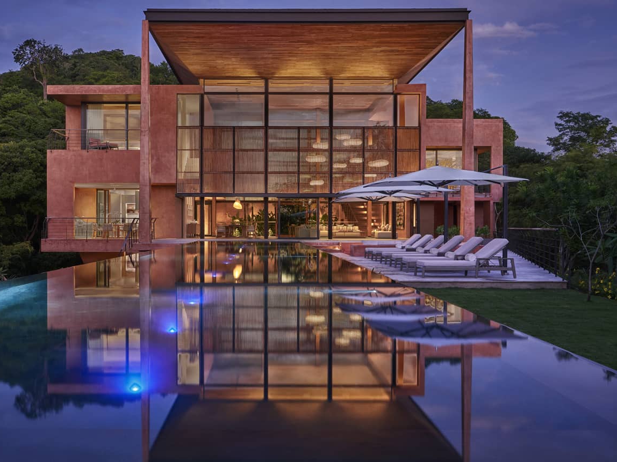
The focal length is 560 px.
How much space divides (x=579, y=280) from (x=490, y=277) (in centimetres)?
234

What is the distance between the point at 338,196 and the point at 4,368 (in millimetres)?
20863

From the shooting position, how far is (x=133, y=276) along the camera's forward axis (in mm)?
8485

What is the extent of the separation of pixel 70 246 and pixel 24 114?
19083 millimetres

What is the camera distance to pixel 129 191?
975 inches

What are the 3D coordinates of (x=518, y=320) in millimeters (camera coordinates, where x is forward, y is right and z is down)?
(8106, 3025, 1294)

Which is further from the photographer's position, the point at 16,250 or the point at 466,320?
the point at 16,250

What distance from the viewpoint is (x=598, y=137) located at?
162 feet

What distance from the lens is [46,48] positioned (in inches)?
2215

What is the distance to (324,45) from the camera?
20.8 m

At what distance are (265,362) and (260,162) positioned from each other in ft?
71.1

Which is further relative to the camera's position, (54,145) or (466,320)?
(54,145)

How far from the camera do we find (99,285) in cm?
715

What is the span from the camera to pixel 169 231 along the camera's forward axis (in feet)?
79.1

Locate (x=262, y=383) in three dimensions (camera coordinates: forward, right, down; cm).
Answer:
(284, -24, 78)

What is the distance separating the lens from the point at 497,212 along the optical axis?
33.7 m

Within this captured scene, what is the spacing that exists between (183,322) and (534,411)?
9.46 ft

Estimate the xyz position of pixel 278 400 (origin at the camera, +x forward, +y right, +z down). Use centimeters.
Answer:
(259, -14, 78)

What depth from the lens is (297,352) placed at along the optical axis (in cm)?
351

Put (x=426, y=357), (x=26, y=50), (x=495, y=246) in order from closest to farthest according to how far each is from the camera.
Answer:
1. (x=426, y=357)
2. (x=495, y=246)
3. (x=26, y=50)

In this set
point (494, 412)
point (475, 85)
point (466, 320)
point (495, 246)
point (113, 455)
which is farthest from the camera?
point (475, 85)

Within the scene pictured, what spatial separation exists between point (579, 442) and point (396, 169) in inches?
911
